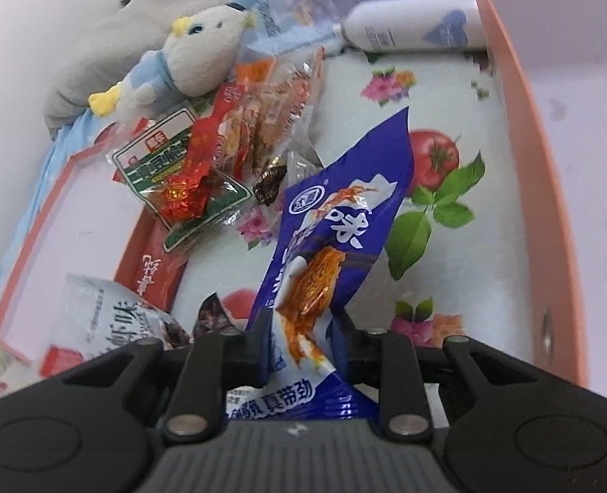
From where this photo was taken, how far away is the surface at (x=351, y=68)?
37.8 cm
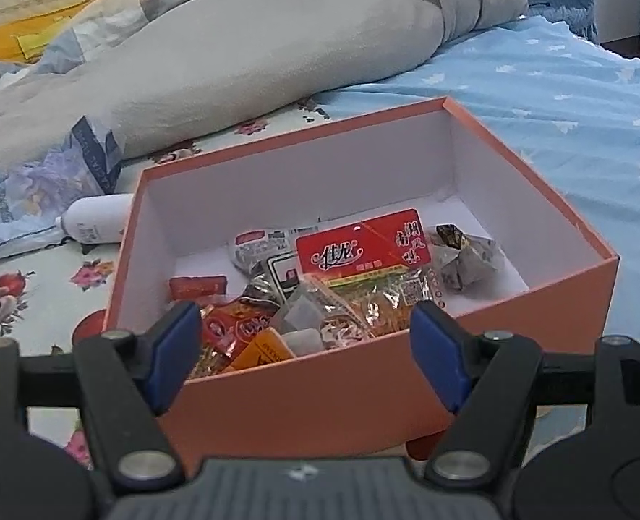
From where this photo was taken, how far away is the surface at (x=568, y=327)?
32.6 cm
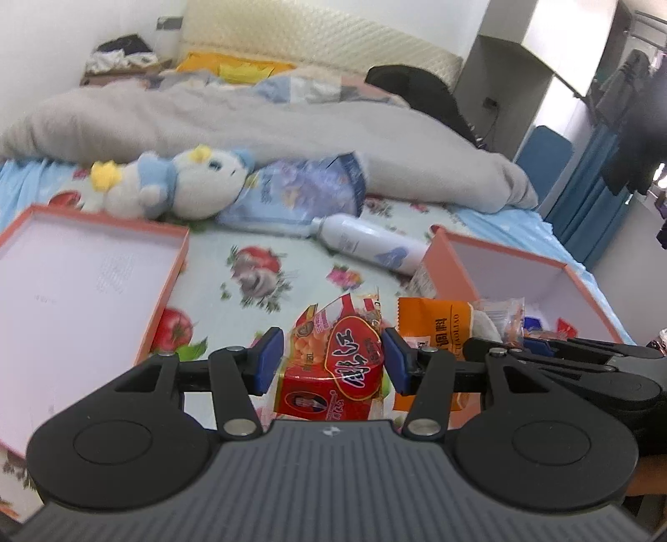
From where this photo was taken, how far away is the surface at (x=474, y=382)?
9.0 cm
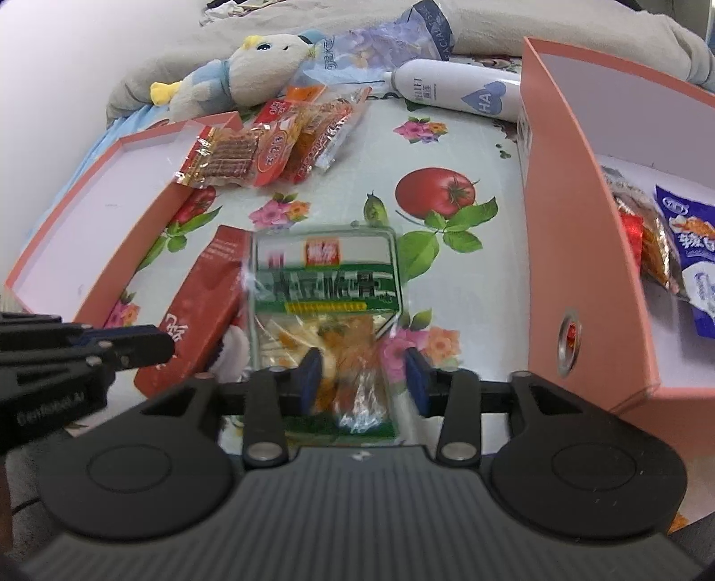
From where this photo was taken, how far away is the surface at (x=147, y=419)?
5.8 cm
